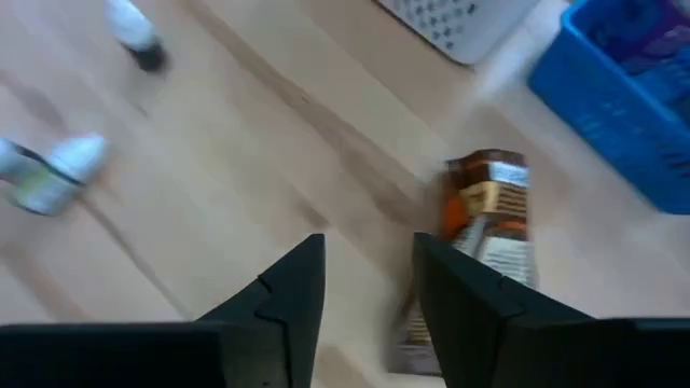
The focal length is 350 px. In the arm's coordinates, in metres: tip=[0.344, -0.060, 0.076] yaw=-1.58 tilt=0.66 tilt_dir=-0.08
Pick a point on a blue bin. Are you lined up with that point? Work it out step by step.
Blue bin: pixel (636, 133)
Going straight down, the gripper lands at: (354, 272)
Error right in the image ≈ 0.161 m
Error up in the image ≈ 0.076 m
Image right, in the arm's axes = (cos(yaw), sin(yaw)) = (cos(-1.58), sin(-1.58)) = (-0.009, -1.000)
Image up, in the arm's axes = (-sin(yaw), cos(yaw)) = (1.000, -0.009)
Move = error right * image right + error up * image up = 0.161 * (-0.009, -1.000) + 0.076 * (1.000, -0.009) = (0.075, -0.162) m
New position = tip + move = (0.344, -0.060) + (0.075, -0.162) = (0.419, -0.222) m
Length of the move = sqrt(0.075^2 + (-0.162)^2) = 0.179 m
Lined up (within 0.02 m)? 0.179 >= 0.02, so no
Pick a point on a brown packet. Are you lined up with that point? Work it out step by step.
Brown packet: pixel (485, 179)
Going straight down, the gripper lands at: (354, 272)
Error right in the image ≈ 0.063 m
Error up in the image ≈ 0.043 m
Image right, in the arm's axes = (cos(yaw), sin(yaw)) = (cos(-1.58), sin(-1.58)) = (-0.009, -1.000)
Image up, in the arm's axes = (-sin(yaw), cos(yaw)) = (1.000, -0.009)
Move = error right * image right + error up * image up = 0.063 * (-0.009, -1.000) + 0.043 * (1.000, -0.009) = (0.042, -0.063) m
New position = tip + move = (0.344, -0.060) + (0.042, -0.063) = (0.386, -0.123) m
Length of the move = sqrt(0.042^2 + (-0.063)^2) = 0.076 m
Lined up (within 0.02 m)? 0.076 >= 0.02, so no
